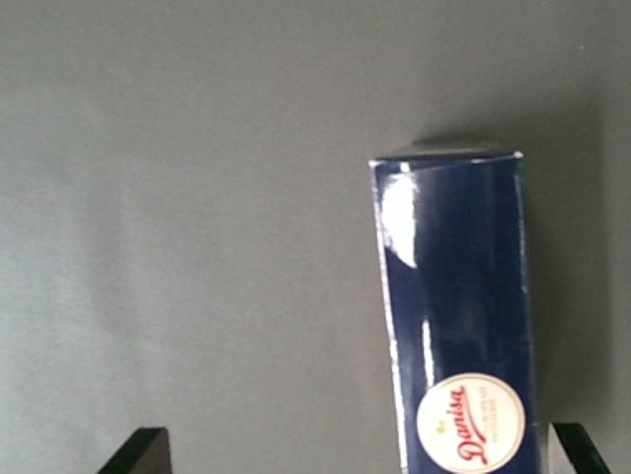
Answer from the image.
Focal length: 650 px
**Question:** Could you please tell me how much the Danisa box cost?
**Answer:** Sorry, I can't tell from the photo.

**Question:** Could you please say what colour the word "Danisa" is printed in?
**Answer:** It's red.

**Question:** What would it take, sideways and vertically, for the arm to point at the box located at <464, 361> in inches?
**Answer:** 1.2 inches to the right, then 0.4 inches up

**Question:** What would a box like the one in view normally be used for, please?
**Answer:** Holding and protecting its contents.

